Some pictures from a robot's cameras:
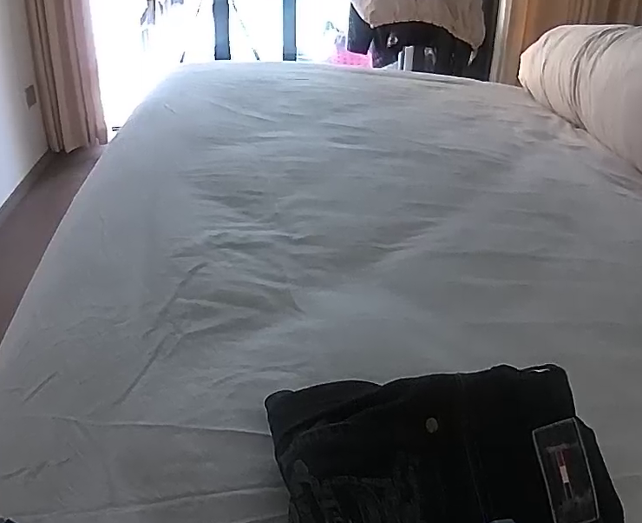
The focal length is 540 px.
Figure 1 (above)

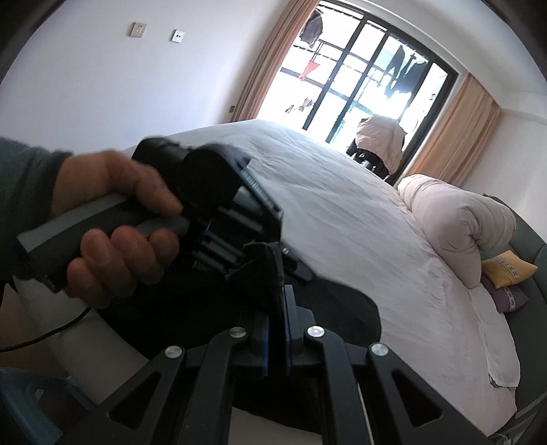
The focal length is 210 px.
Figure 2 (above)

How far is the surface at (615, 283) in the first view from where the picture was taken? I'd estimate 25.8 inches.
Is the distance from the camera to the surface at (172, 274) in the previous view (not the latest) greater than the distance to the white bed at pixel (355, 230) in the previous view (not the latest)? No.
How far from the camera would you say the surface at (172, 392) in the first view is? About 16.2 inches.
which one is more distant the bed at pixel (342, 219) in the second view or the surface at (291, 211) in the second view The bed at pixel (342, 219) in the second view is deeper.
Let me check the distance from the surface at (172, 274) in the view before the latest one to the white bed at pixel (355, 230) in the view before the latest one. roughly 9.3 inches
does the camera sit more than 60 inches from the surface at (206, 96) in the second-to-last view No.
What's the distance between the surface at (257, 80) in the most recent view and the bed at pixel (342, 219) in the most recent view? Roughly 102.4 inches.
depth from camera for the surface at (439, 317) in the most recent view Approximately 18.9 inches.
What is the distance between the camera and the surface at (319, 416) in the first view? Approximately 13.2 inches.
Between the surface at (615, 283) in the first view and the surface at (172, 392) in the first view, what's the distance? I'd say 22.9 inches.
